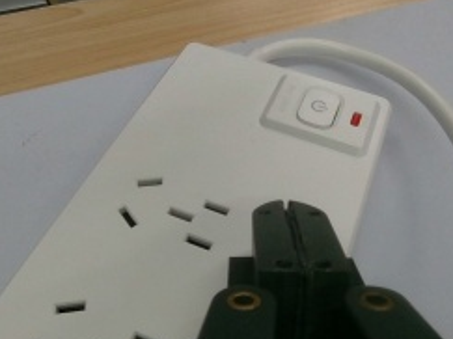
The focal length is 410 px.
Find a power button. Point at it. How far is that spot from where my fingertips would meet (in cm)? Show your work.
Where the fingertips would meet: at (279, 241), depth ≈ 11.4 cm
Power button: at (319, 107), depth ≈ 14.5 cm
Ahead = object depth - fingertip depth = 14.5 - 11.4 = 3.1 cm
Right of the fingertips ≈ 1.7 cm
Down from the fingertips ≈ -4.6 cm
Straight-line distance = √(ahead² + right² + down²) = √(3.1² + 1.7² + (-4.6)²) = 5.8 cm
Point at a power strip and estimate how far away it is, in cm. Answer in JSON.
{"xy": [248, 135], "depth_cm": 14.2}
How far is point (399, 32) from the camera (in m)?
0.215
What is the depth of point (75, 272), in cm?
11.3
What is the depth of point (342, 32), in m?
0.213
